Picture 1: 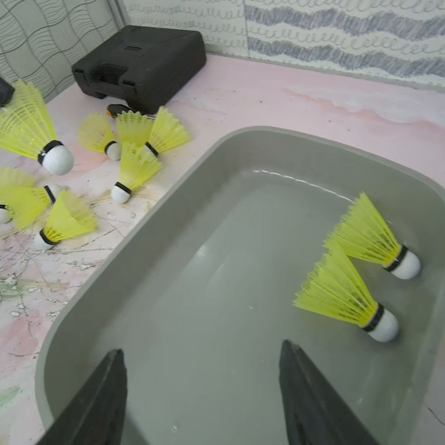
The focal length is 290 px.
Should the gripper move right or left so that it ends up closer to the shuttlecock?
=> Left.
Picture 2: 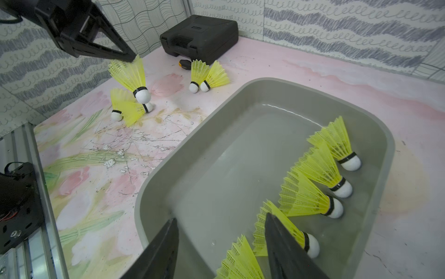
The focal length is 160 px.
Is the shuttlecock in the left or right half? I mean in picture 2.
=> Right.
